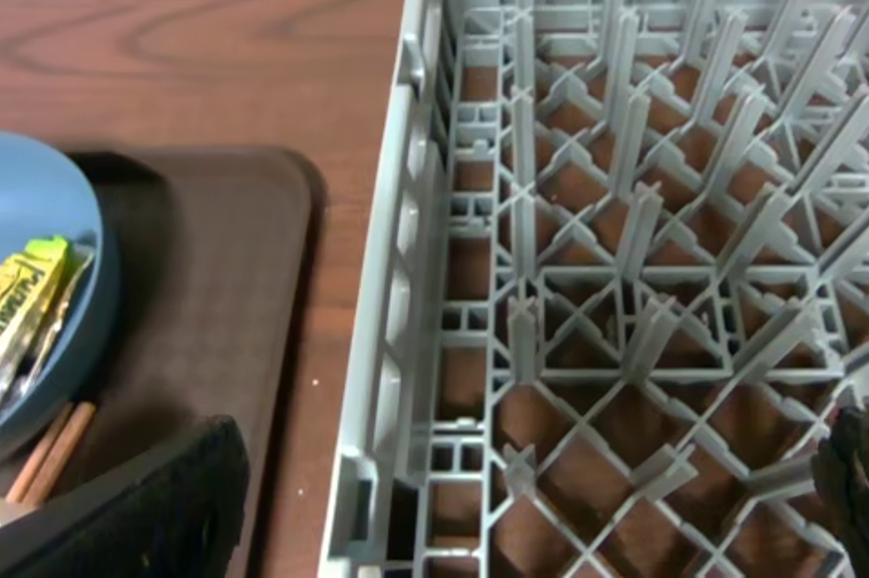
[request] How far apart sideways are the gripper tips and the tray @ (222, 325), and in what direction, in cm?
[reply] 16.1 cm to the left
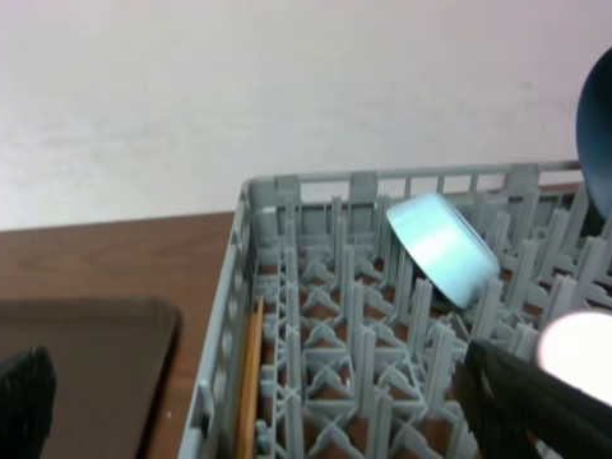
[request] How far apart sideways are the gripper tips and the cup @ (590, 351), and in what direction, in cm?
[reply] 21.0 cm to the right
